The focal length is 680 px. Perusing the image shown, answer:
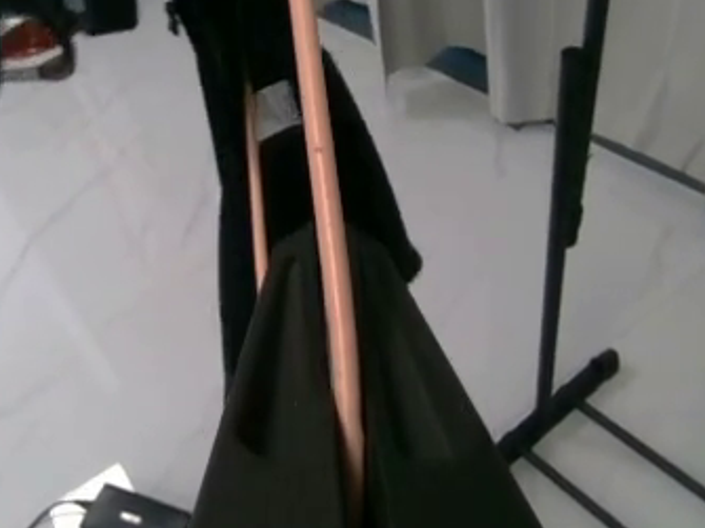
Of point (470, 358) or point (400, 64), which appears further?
point (400, 64)

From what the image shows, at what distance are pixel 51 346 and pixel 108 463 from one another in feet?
1.25

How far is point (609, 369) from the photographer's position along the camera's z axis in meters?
1.31

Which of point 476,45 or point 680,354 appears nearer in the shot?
point 680,354

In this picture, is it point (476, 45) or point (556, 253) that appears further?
point (476, 45)

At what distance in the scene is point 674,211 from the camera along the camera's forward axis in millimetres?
1609

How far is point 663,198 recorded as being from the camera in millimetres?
1639

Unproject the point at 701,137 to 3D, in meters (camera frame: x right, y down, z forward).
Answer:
(0.705, -0.257, 1.472)

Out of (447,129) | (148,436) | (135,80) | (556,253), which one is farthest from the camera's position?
(135,80)

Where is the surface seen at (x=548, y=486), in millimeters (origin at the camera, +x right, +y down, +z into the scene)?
(330, 381, 1208)

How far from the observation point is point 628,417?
1.28 m

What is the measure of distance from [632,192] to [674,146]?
0.15 m

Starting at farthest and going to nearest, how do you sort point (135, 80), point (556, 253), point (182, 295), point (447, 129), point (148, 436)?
point (135, 80) > point (447, 129) > point (182, 295) > point (148, 436) > point (556, 253)

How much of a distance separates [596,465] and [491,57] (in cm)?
93.5

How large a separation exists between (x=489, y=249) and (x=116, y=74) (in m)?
1.54

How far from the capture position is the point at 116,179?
1938 millimetres

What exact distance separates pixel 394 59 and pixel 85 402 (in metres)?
1.16

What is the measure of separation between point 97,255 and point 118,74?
944mm

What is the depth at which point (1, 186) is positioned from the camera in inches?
79.46

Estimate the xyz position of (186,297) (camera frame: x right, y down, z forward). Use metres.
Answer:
(-0.396, 0.080, 1.587)

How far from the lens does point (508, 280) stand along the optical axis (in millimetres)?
1537

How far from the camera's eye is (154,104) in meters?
2.19

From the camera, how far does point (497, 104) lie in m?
1.73
